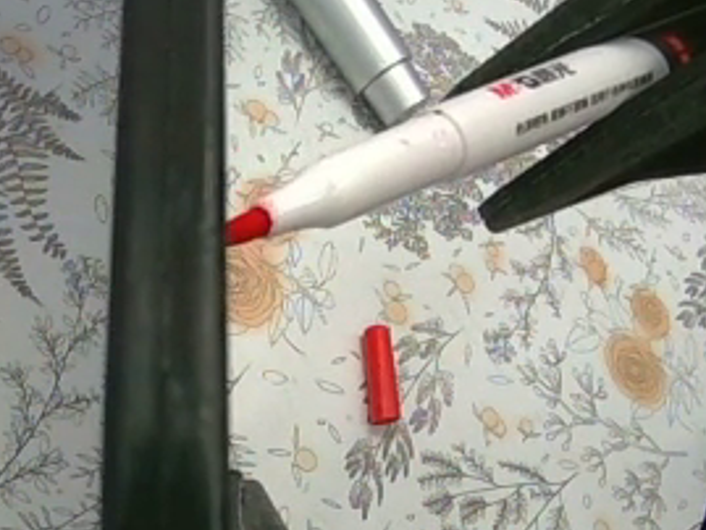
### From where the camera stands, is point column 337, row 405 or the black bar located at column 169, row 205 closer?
Pretty sure it's the black bar located at column 169, row 205.

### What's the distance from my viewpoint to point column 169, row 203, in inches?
Depth: 2.9 in.

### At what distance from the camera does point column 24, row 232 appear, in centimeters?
The depth is 35.7 cm.

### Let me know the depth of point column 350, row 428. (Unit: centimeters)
I'd estimate 39.7 cm.

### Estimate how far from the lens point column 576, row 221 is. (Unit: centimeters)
It's roughly 54.6 cm from the lens.

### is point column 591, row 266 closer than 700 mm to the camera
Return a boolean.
true

